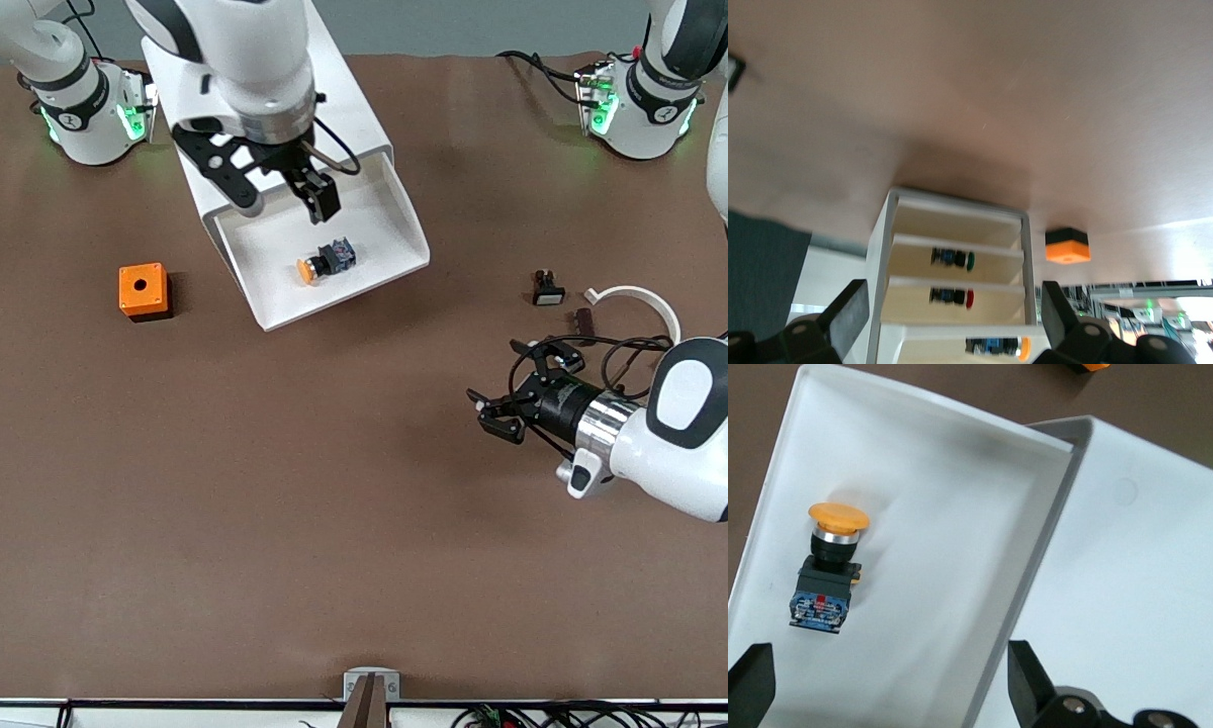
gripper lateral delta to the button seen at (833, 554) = 3.9 centimeters left.
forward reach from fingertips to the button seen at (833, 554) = 8.2 centimeters.
